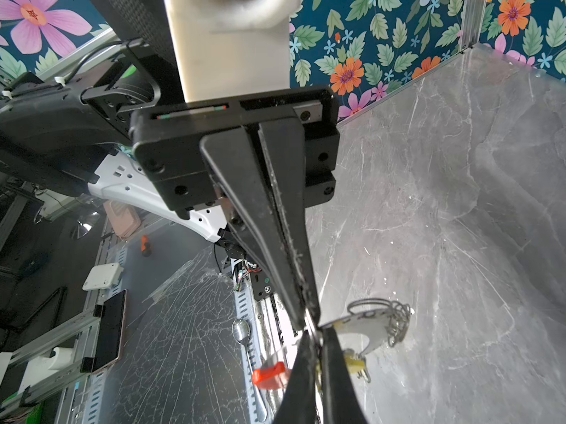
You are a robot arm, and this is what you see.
**Question:** Pixel (419,314) vs pixel (234,51): is the first one farther from the camera? Answer yes or no.
**Answer:** yes

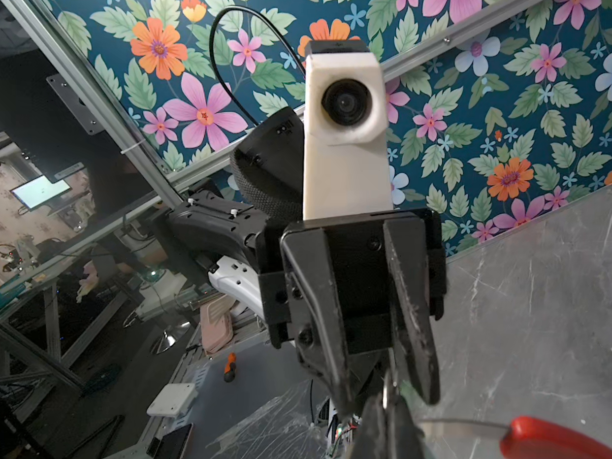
**Question:** Pixel (430,374) vs pixel (497,41): is the first one farther from the camera? Answer yes or no.
**Answer:** no

